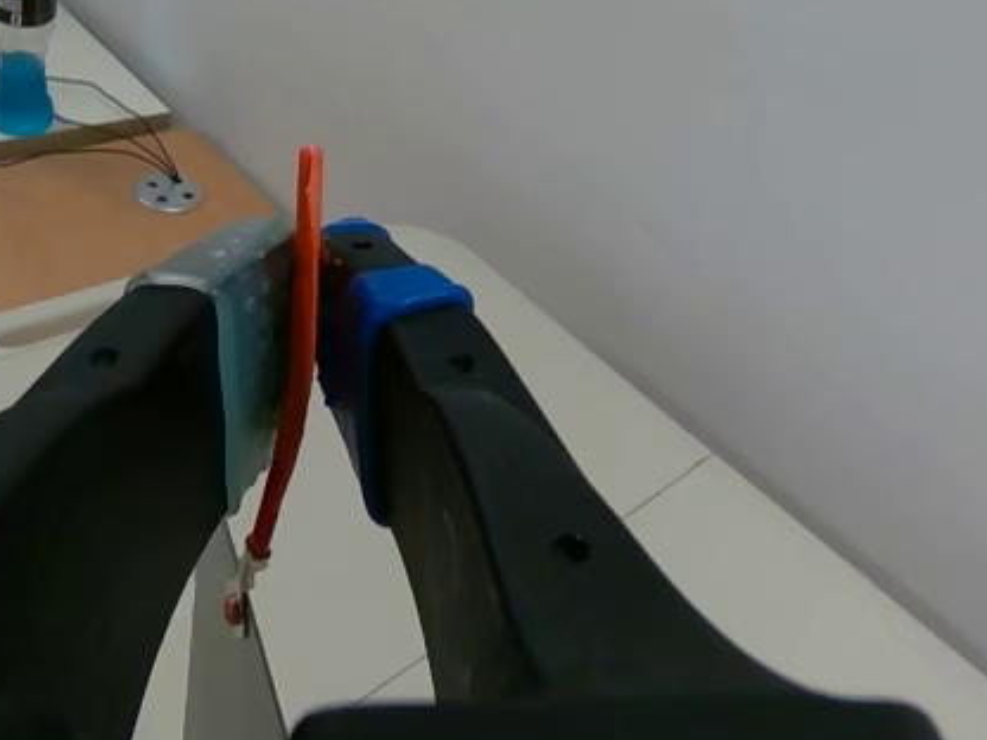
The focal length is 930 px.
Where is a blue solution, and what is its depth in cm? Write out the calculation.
Pixel: (20, 96)
Opposite edges: (21, 53), (21, 136)
Size in pixels = 136 - 53 = 83 px
Physical size ≈ 9.3 cm
Depth = focal length · physical size / size in pixels = 930 · 9.3 / 83 = 104.2 cm
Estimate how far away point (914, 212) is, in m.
0.56
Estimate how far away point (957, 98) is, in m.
0.53
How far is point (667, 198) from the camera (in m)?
0.69
